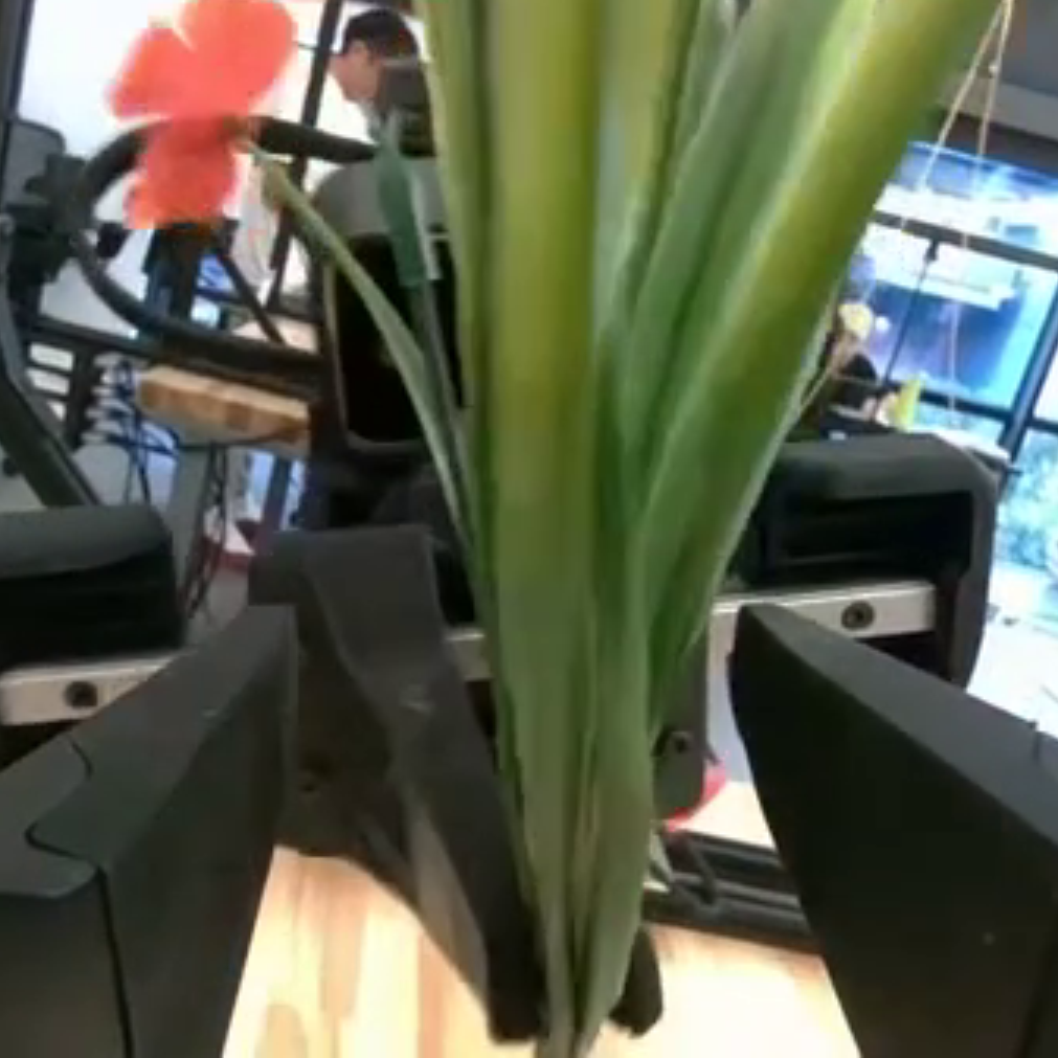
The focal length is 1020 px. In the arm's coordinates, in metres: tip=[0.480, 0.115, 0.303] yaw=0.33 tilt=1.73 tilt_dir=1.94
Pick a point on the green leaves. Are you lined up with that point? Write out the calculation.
Green leaves: at (654, 400)
Where the gripper would land if lowered vertically: (539, 655)
Gap right in the picture: about 0.003 m
Gap up in the picture: about -0.003 m
Picture right, in the arm's axes = (cos(yaw), sin(yaw)) = (cos(0.33), sin(0.33)) = (0.946, 0.324)
Picture up, in the arm's axes = (-sin(yaw), cos(yaw)) = (-0.324, 0.946)
Move = gap right * picture right + gap up * picture up = 0.003 * (0.946, 0.324) + (-0.003) * (-0.324, 0.946) = (0.004, -0.002) m
Goal = tip + move = (0.480, 0.115) + (0.004, -0.002) = (0.484, 0.113) m
Length of the move = sqrt(0.004^2 + (-0.002)^2) = 0.004 m
Lined up (within 0.02 m)? 0.004 < 0.02, so yes
